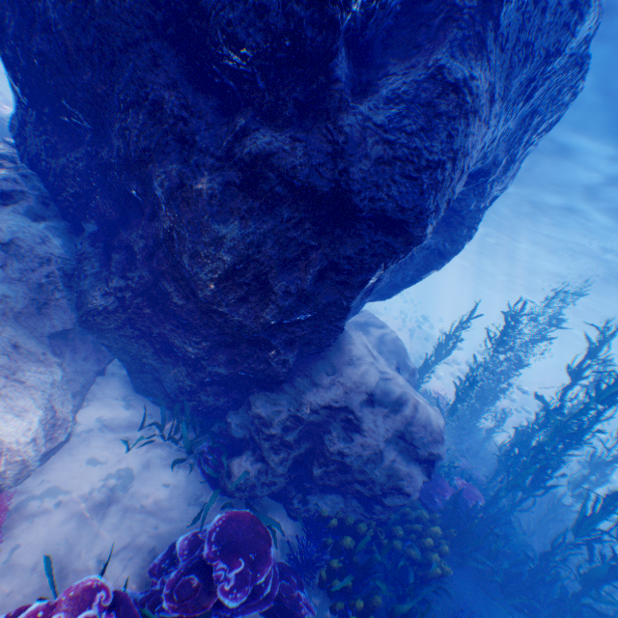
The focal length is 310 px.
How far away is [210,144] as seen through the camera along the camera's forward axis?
11.8 feet

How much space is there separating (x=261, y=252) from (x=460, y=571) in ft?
27.0

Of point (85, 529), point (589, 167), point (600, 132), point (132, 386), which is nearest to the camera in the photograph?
point (85, 529)

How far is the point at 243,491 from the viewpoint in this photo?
513 cm

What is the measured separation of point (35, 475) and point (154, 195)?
3799 mm

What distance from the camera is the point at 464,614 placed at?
19.4 ft

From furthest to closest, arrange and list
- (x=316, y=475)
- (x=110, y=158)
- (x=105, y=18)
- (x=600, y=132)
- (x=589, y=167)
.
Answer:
(x=589, y=167) > (x=600, y=132) > (x=316, y=475) > (x=110, y=158) > (x=105, y=18)

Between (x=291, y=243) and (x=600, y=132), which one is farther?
(x=600, y=132)

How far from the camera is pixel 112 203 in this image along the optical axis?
476 cm

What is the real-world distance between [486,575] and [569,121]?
46.8 ft

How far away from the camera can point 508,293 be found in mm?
40656

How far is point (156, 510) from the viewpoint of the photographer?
4.32 m

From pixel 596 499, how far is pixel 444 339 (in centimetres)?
547

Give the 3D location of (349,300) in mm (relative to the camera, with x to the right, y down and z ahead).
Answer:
(579, -119, 4465)

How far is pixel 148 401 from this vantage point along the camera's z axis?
19.4ft

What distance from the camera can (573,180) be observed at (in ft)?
44.7

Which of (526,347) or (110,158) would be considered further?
(526,347)

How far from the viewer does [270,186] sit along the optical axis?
3.53 m

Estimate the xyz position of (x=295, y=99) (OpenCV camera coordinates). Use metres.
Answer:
(-0.14, -2.22, 3.29)

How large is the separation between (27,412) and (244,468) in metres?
3.09

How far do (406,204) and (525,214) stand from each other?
20120 mm

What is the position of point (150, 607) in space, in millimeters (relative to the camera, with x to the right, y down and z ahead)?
(-1613, 3036, 3139)

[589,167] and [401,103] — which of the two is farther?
[589,167]
